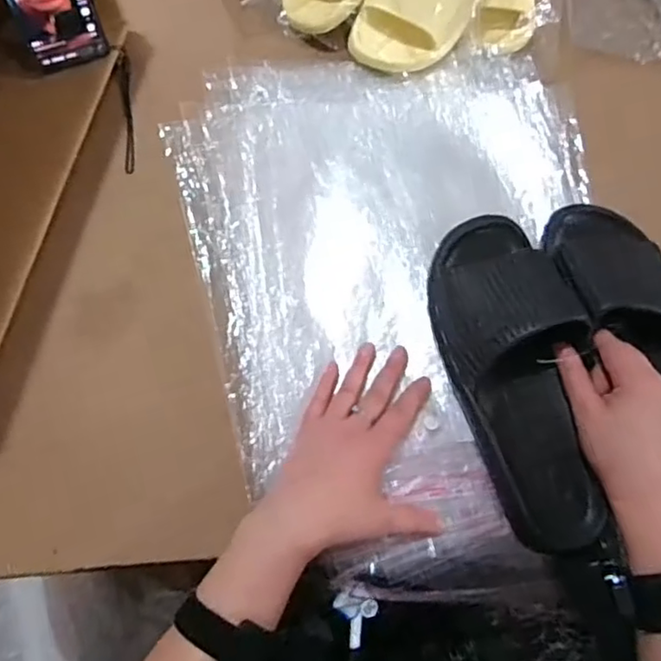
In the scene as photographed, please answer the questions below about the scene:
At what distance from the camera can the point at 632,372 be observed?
0.487 m

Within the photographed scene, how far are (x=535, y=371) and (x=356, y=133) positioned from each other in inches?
11.33

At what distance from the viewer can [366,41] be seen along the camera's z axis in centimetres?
64.1

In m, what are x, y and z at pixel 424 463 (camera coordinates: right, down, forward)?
(0.077, 0.107, 0.513)

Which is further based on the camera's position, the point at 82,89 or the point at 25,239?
the point at 82,89

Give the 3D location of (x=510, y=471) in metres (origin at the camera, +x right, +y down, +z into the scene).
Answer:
(0.145, 0.111, 0.502)

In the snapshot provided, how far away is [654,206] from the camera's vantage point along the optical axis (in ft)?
2.229

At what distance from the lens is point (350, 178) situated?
1.937ft

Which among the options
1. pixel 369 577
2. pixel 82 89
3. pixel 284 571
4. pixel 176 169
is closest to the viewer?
pixel 284 571

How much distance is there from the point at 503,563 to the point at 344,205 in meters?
0.337

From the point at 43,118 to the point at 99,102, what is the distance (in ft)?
0.192

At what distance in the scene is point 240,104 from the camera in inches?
23.16

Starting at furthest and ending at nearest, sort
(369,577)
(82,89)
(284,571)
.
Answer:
(82,89) > (369,577) > (284,571)

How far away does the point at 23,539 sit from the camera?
0.490 metres

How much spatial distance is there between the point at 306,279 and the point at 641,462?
303 millimetres

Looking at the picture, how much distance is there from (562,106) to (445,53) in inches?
5.38

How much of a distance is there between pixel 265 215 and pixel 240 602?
0.316 meters

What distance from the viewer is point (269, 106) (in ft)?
1.934

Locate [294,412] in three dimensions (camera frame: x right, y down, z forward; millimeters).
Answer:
(-30, 67, 520)

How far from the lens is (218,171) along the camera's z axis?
559mm

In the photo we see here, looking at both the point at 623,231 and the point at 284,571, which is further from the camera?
the point at 623,231

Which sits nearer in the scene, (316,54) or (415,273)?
(415,273)

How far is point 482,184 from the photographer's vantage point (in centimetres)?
60.3
